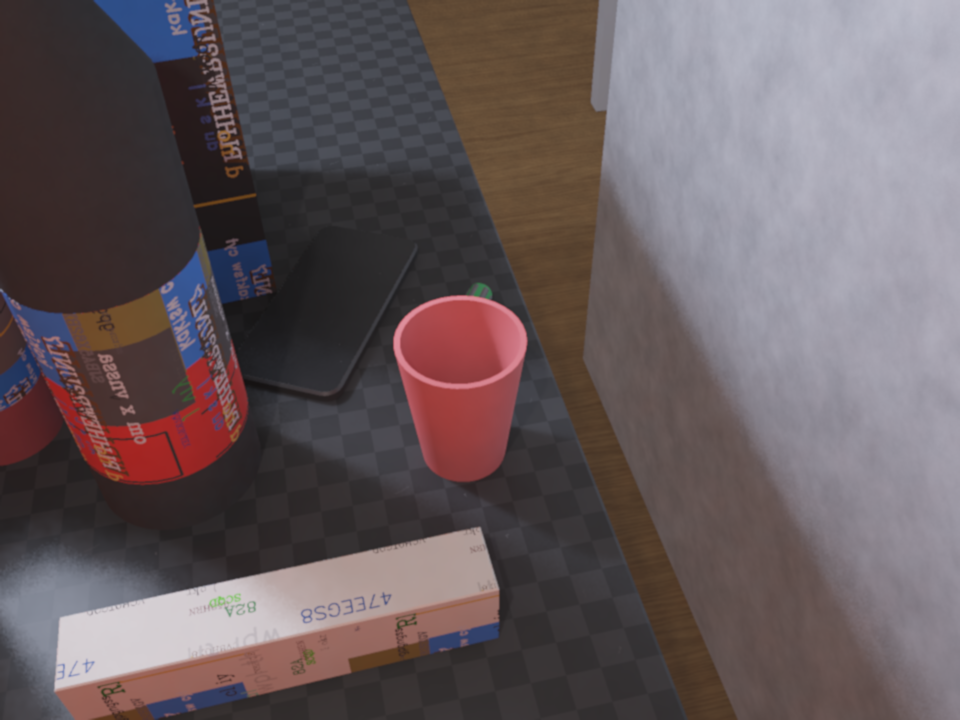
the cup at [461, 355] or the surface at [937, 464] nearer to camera the cup at [461, 355]
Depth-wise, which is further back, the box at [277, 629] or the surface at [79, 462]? the surface at [79, 462]
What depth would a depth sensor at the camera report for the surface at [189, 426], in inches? approximately 17.7 inches
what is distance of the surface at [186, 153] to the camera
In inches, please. approximately 21.1 inches
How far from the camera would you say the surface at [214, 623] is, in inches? approximately 16.0 inches
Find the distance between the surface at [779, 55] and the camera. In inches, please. approximately 33.3 inches
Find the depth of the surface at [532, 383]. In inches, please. approximately 22.3 inches
